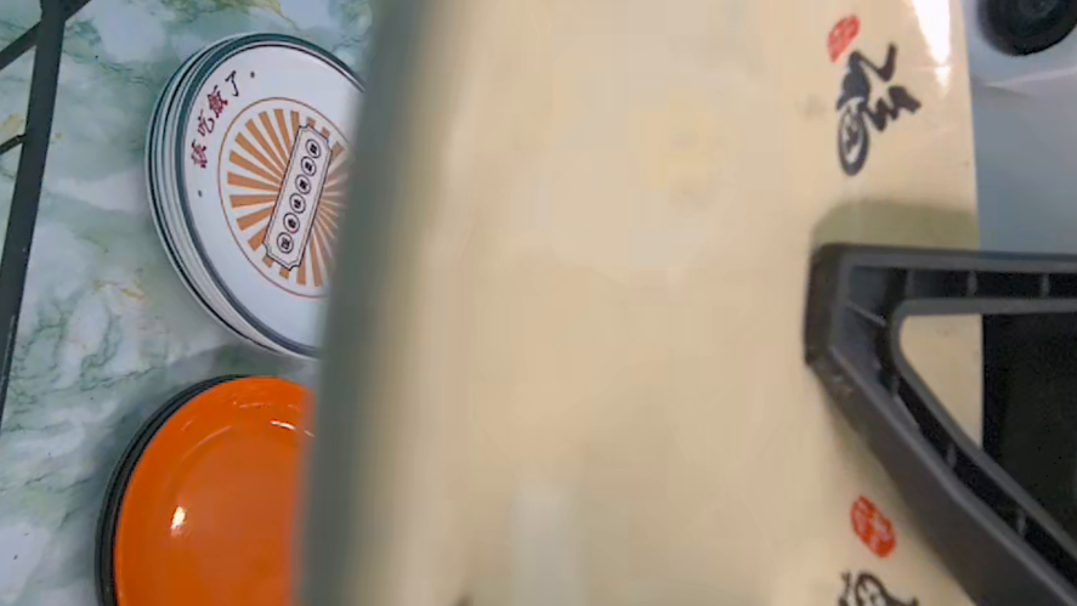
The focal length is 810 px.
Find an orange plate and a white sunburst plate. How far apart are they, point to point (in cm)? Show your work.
Orange plate: at (204, 536), depth ≈ 39.0 cm
White sunburst plate: at (253, 126), depth ≈ 45.7 cm
Gap in the image plane ≈ 19.3 cm
Depth gap = 45.7 - 39.0 = 6.7 cm
Distance = √(gap in the image plane² + depth gap²) = √(19.3² + 6.7²) = 20.4 cm
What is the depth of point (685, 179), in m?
0.078
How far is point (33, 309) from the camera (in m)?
0.372
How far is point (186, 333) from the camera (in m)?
0.427
